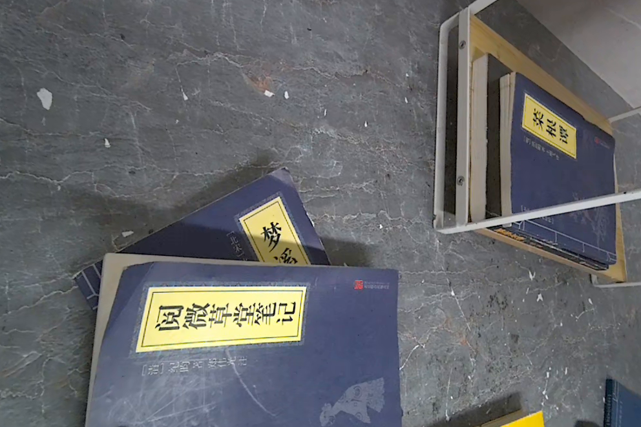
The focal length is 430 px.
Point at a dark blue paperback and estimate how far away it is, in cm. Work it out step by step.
Location: (245, 367)
Edge pixels: (88, 412), (399, 401)
Size in pixels = √((399 − 88)² + (412 − 401)²) = 311 px
Physical size ≈ 17.6 cm
Depth = focal length × physical size / size in pixels = 430 × 17.6 / 311 = 24.3 cm
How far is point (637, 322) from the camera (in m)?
0.596
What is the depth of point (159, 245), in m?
0.233
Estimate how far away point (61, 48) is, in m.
0.231
